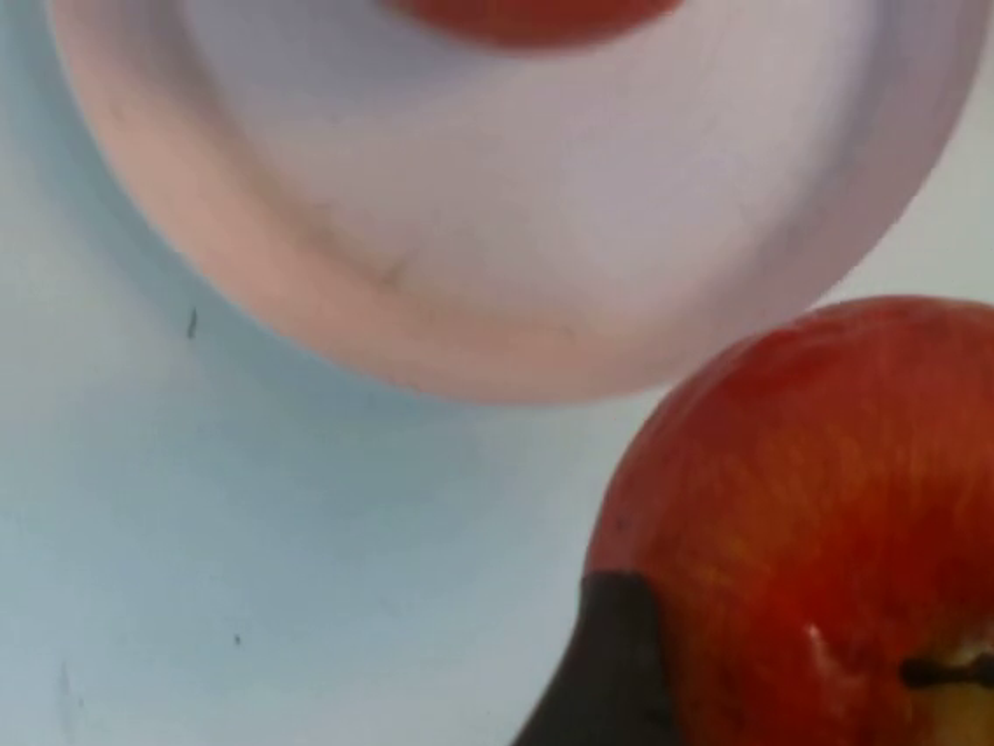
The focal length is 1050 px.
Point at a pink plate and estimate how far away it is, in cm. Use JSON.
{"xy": [468, 223], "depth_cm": 23.1}
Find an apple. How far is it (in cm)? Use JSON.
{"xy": [865, 515], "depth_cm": 9.9}
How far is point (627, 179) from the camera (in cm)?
22.5
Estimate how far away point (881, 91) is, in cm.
21.2
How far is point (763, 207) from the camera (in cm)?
22.3
